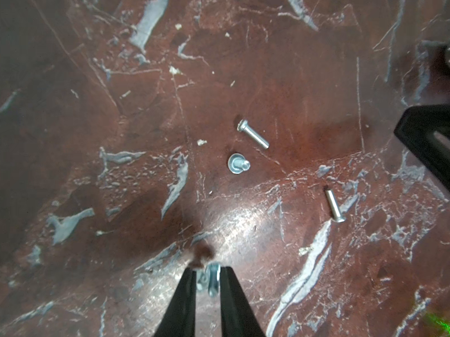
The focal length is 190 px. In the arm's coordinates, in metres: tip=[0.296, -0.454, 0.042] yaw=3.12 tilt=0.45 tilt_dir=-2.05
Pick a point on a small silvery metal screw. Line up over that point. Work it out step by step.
Small silvery metal screw: at (212, 279)
Where the gripper would land: (199, 251)
Gap right in the picture ≈ 0.008 m
Gap up in the picture ≈ -0.019 m
Picture right, in the arm's axes = (cos(yaw), sin(yaw)) = (cos(3.12), sin(3.12)) = (-1.000, 0.022)
Picture up, in the arm's axes = (-sin(yaw), cos(yaw)) = (-0.022, -1.000)
Move = gap right × picture right + gap up × picture up = 0.008 × (-1.000, 0.022) + (-0.019) × (-0.022, -1.000) = (-0.008, 0.019) m
Goal = tip + move = (0.296, -0.454) + (-0.008, 0.019) = (0.288, -0.435) m
Distance to move = √((-0.008)² + 0.019²) = 0.021 m
Lined up before the move (within 0.02 m)? 0.021 ≥ 0.02, so no
